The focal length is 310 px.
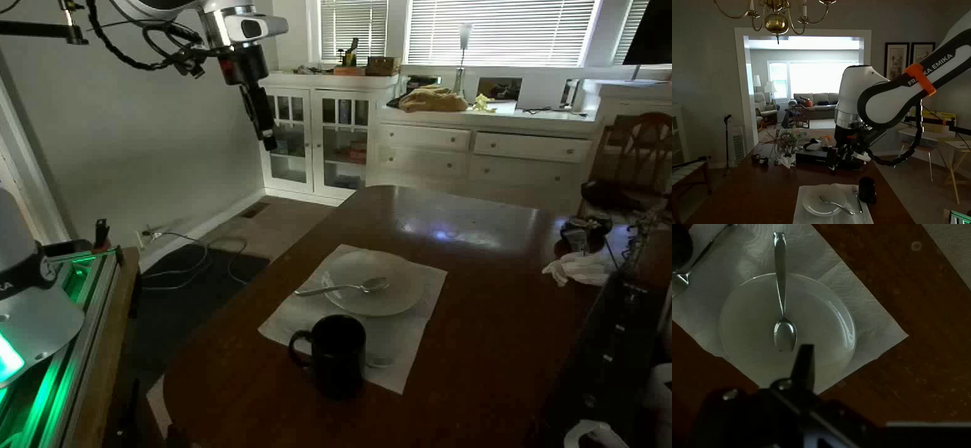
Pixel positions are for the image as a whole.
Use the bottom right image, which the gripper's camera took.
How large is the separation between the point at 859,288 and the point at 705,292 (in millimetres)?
243

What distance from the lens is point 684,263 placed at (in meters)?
0.456

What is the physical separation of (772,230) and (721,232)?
0.074 metres

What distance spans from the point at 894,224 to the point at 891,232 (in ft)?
0.039

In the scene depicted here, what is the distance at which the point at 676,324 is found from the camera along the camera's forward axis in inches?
20.97

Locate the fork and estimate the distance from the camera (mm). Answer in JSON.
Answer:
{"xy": [701, 258], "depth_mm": 461}

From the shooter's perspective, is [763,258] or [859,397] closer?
[763,258]

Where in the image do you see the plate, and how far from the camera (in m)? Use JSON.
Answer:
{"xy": [818, 331], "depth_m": 0.494}

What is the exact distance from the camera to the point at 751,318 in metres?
0.485

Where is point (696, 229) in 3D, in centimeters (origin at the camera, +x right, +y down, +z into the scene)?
(-17.8, -15.1, 43.9)

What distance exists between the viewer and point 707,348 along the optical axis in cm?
55.2

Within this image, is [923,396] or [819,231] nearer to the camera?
[819,231]

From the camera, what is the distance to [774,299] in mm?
468

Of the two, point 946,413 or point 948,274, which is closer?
point 948,274

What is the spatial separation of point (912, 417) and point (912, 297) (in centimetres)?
26.9

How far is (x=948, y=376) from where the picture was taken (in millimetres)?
552

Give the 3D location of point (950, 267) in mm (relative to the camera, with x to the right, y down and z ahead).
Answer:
(192, -101, 441)

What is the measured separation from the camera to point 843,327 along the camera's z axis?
0.479 metres

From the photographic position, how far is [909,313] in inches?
19.19
